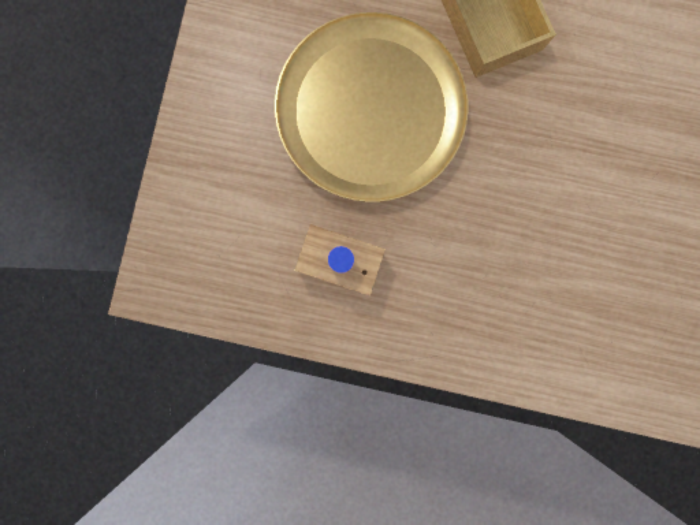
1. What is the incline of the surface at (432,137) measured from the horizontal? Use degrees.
1°
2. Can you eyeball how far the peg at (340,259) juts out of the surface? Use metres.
0.023 m
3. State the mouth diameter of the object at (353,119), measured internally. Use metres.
0.190 m
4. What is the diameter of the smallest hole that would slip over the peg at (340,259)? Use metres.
0.023 m
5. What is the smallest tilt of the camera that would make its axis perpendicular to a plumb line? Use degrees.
87°
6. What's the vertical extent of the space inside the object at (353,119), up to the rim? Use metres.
0.013 m
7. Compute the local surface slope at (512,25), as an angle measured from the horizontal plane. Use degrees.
0°
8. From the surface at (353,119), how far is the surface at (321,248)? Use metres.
0.141 m
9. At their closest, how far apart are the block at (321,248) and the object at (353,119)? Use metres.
0.037 m
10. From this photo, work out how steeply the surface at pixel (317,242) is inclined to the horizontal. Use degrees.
0°
